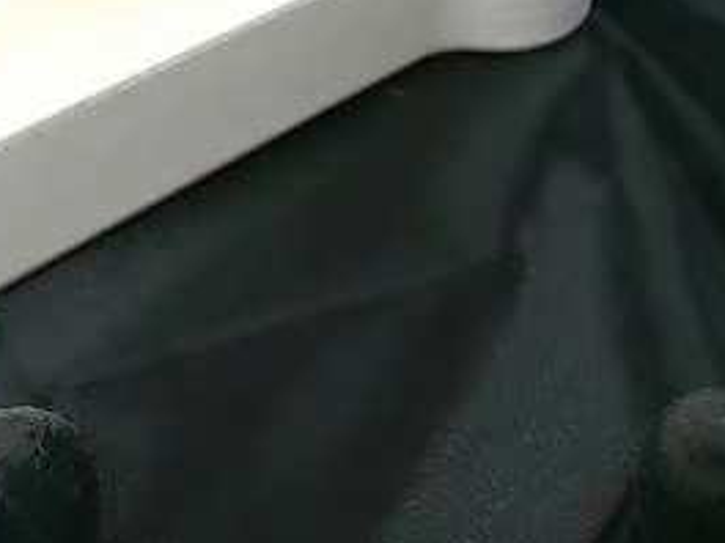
1. For this image, determine the depth of the point at [503, 352]. Give it in mm. Roughly is fine. Return JSON.
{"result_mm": 197}
2. How far off is the point at [75, 242] from whoever took this picture, in mm? Roughly is fine. Return JSON.
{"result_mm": 204}
3. Is the point at [506, 97] farther from the camera than the point at [407, 481]? Return JSON.
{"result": true}
4. the depth at the point at [97, 149], in mm? Roughly is fine. Return JSON.
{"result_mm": 198}
5. Distance, the point at [407, 481] to the point at [100, 72], in mm? Roughly is fine. Return JSON.
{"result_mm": 90}
6. Work out how far the point at [97, 149] is from the point at [75, 242]. Give it in mm. Roughly is fine. Return JSON.
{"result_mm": 18}
7. Estimate depth: the point at [514, 489]. Give it in mm. Roughly is fine. Return JSON.
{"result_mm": 179}
8. What's the z-distance of the point at [100, 72] from the camera, in mm? Roughly is fine. Return JSON.
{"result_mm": 198}
